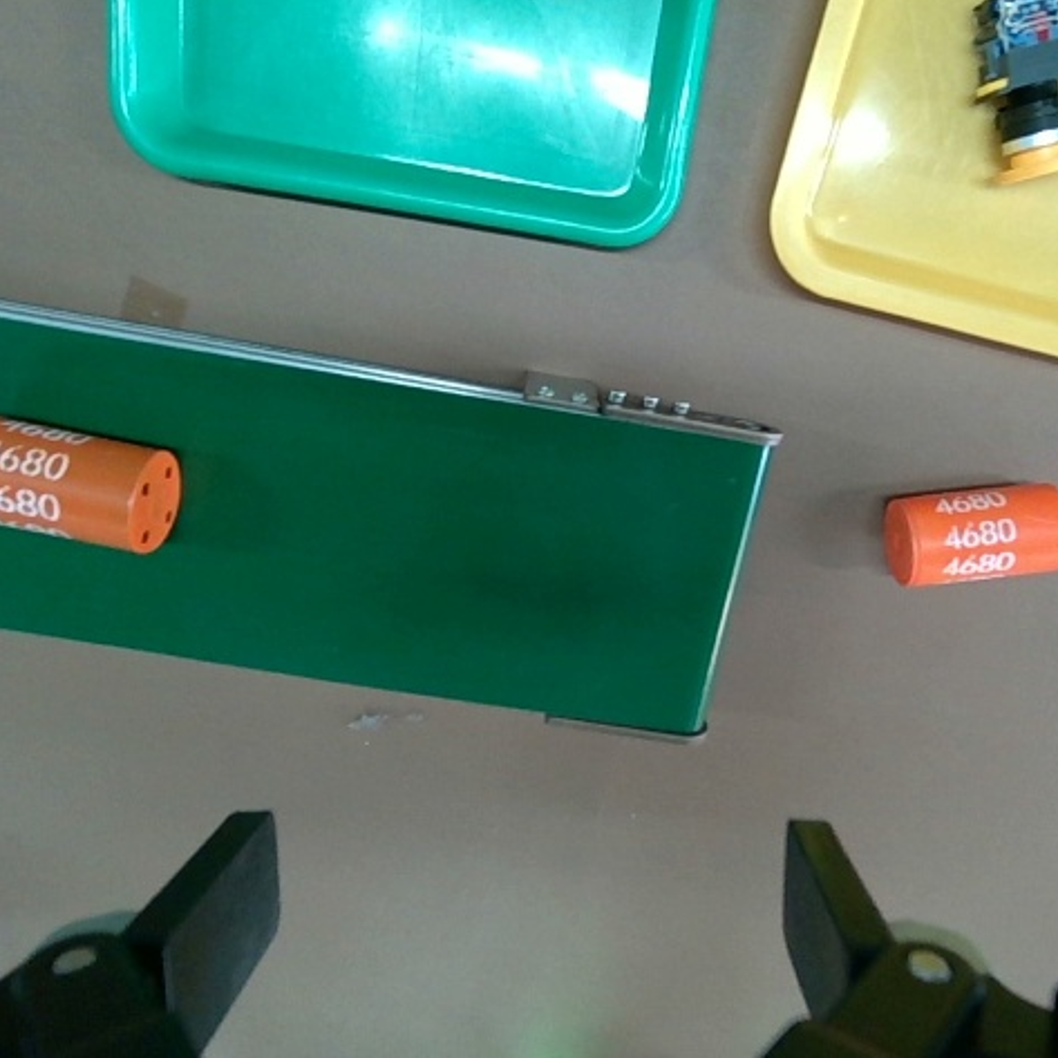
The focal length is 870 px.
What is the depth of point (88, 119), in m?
0.40
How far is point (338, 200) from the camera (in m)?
0.41
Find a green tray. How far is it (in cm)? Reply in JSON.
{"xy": [529, 108], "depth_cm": 39.7}
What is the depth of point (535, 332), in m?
0.43
